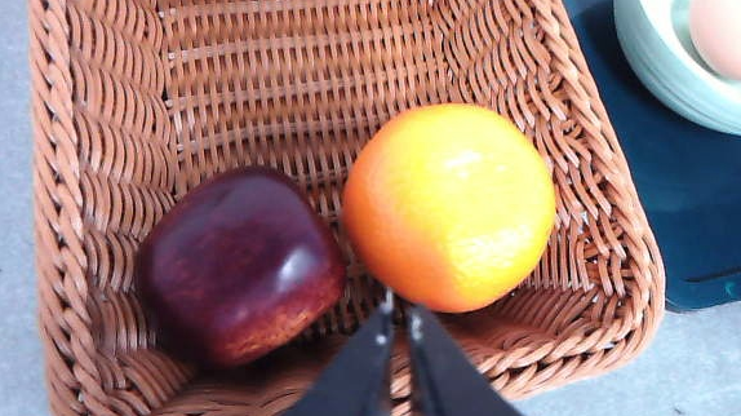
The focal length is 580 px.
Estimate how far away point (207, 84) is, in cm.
25.9
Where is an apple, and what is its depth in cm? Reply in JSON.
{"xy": [242, 266], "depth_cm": 17.5}
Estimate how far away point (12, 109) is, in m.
0.252
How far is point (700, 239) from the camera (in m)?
0.282
